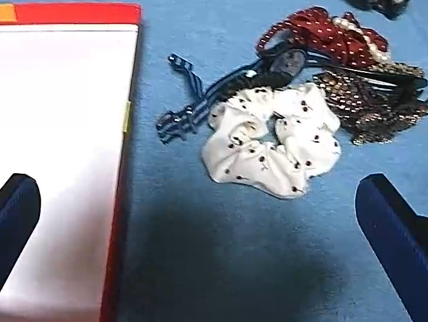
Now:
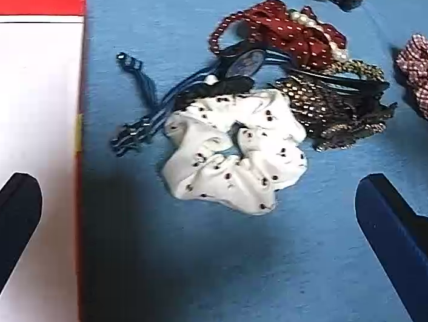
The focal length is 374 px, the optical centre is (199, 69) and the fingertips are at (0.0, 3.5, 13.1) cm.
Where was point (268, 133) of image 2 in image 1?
[303, 121]
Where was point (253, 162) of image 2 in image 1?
[287, 147]
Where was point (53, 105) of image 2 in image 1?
[105, 98]
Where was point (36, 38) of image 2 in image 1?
[94, 43]
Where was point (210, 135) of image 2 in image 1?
[244, 118]
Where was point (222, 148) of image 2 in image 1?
[258, 135]
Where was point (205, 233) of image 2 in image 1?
[238, 214]
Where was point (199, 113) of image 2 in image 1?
[239, 104]
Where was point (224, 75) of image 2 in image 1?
[266, 72]
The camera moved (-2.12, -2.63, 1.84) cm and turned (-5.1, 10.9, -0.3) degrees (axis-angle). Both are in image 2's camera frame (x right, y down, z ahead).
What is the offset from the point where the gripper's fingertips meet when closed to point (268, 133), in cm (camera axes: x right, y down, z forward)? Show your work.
Match in image 1: (303, 121)
Lens distortion: small
Corrected for the turn = (303, 121) rotated by (5.1, -10.9, 0.3) degrees = (229, 86)
Parallax in y = 86 - 133 = -47 px
Pixels from centre = 86 - 69 = 17 px
Depth = (focal length * move down - pixels from centre * move ahead) / parallax = (374 * (-2.63) - 17 * 1.84) / (-47) = (-983.62 - 31.28) / (-47) = -1014.9 / (-47) = 21.6 cm
Right of the camera = (x - centre x) * depth / focal length = (268 - 199) * 21.6 / 374 = 4.0 cm
Down from the camera = (y - centre y) * depth / focal length = (133 - 69) * 21.6 / 374 = 3.7 cm
From the fingertips = (right, down, depth) - fingertips = (4.0, 3.7, 21.6) - (0.0, 3.5, 13.1) = (4.0, 0.2, 8.5) cm
Would closing now pinch that exact spot? no
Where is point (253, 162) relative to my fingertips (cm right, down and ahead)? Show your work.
Match in image 1: (287, 147)
Lens distortion: small
Corrected for the turn = (287, 147) rotated by (5.1, -10.9, 0.3) degrees = (213, 111)
Parallax in y = 111 - 162 = -51 px
Pixels from centre = 111 - 69 = 42 px
Depth = (focal length * move down - pixels from centre * move ahead) / parallax = (374 * (-2.63) - 42 * 1.84) / (-51) = (-983.62 - 77.28) / (-51) = -1060.9 / (-51) = 20.8 cm
Right of the camera ≈ 3.1 cm
Down from the camera ≈ 5.3 cm
From the fingertips = (right, down, depth) - fingertips = (3.1, 5.3, 20.8) - (0.0, 3.5, 13.1) = (3.1, 1.8, 7.7) cm
Would closing now pinch that exact spot? no
